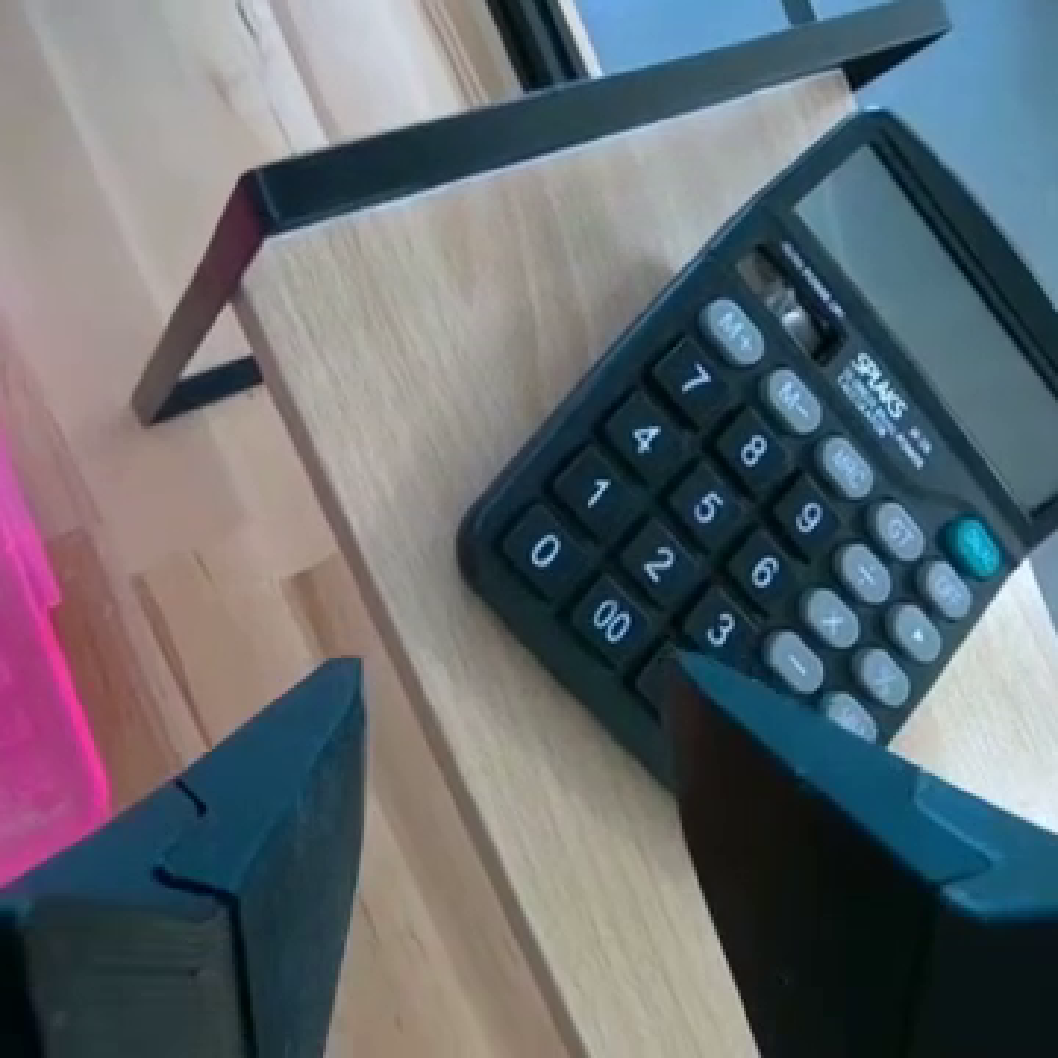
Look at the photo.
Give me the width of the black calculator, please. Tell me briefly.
Approximately 0.150 m.
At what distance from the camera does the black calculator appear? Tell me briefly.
Estimated at 0.219 m.
